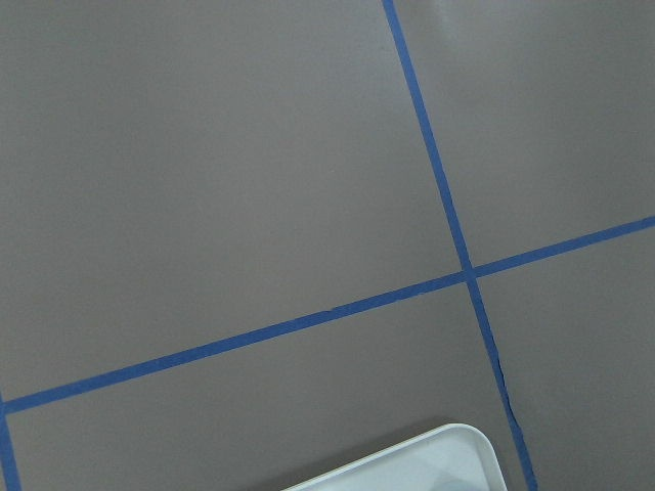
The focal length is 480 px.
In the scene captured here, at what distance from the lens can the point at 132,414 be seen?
0.38 m

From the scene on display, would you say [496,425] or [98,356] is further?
[496,425]

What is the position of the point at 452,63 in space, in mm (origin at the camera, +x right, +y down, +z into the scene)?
(120, -177, 457)

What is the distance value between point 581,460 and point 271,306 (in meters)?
0.31

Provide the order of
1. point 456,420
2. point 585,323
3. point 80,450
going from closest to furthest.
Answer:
point 80,450
point 456,420
point 585,323

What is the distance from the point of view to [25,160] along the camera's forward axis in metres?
0.39

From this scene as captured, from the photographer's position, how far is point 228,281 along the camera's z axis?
0.40m

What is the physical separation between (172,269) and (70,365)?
107mm

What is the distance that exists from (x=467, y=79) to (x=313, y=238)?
0.712ft

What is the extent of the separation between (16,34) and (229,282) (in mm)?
275

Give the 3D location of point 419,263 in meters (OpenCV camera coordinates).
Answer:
(0.082, 0.013, 0.428)

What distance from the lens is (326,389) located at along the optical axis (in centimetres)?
40.1

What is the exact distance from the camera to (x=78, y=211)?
1.271ft

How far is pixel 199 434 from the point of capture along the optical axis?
381 millimetres

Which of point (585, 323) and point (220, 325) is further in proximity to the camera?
point (585, 323)

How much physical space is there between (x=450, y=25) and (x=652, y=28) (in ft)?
0.75

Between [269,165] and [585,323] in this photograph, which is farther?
[585,323]

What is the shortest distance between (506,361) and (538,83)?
0.894 feet

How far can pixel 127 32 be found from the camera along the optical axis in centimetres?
41.2

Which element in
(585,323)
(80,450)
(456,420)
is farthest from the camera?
(585,323)

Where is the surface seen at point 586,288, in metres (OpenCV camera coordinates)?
(0.245, 0.038, 0.450)

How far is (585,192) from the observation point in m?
0.46

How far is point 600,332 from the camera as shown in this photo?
1.465 ft
